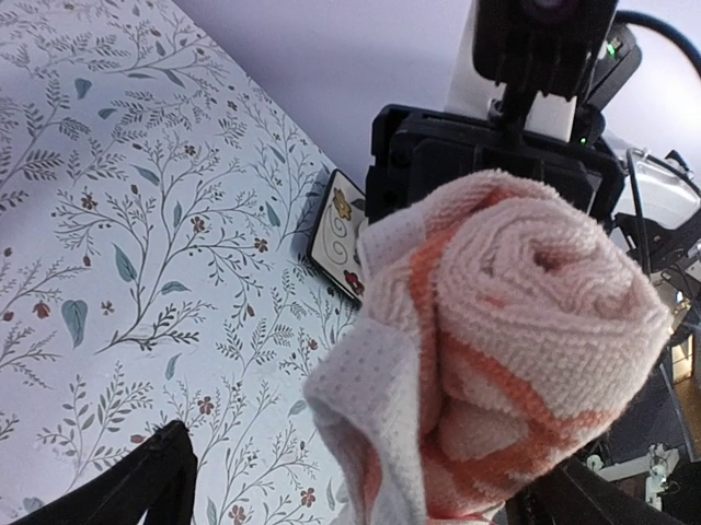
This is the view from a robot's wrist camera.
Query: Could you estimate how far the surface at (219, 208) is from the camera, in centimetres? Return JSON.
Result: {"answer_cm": 35.7}
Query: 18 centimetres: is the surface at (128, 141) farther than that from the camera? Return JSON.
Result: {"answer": true}
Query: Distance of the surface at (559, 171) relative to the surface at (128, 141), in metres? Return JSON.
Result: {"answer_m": 0.342}
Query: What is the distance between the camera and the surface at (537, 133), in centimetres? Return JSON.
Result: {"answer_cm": 12.4}
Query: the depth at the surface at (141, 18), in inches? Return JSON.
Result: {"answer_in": 14.6}
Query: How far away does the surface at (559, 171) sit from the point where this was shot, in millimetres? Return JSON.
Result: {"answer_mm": 105}
